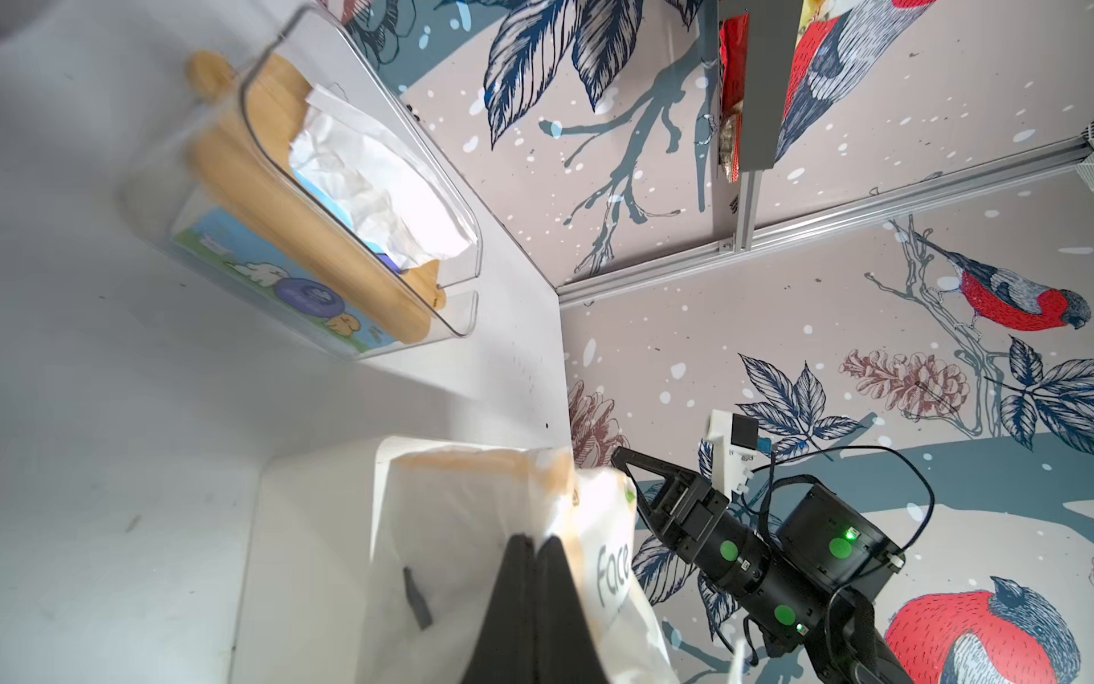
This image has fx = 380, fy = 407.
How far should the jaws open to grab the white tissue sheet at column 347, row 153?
5.6 cm

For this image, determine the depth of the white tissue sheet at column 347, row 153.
22.9 cm

